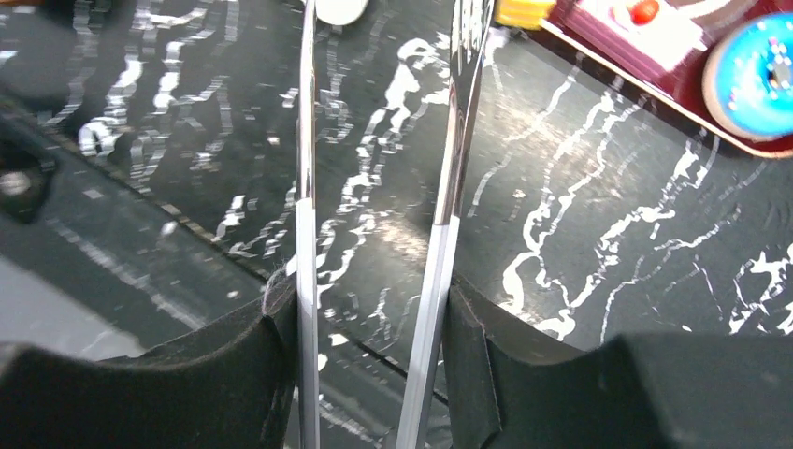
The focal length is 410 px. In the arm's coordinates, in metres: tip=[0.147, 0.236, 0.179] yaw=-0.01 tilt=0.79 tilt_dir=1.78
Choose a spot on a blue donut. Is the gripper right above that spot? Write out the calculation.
Blue donut: at (747, 77)
Going straight down, the gripper lands at: (428, 229)
Offset right in the picture ≈ 0.184 m
Offset up in the picture ≈ 0.094 m
Picture right, in the arm's axes = (cos(yaw), sin(yaw)) = (cos(-0.01), sin(-0.01)) = (1.000, -0.010)
Picture up, in the arm's axes = (-sin(yaw), cos(yaw)) = (0.010, 1.000)
Move = offset right × picture right + offset up × picture up = 0.184 × (1.000, -0.010) + 0.094 × (0.010, 1.000) = (0.185, 0.092) m
Target = tip + move = (0.147, 0.236) + (0.185, 0.092) = (0.332, 0.328) m
Distance to move = √(0.185² + 0.092²) = 0.207 m
Lined up (within 0.02 m)? 0.207 ≥ 0.02, so no
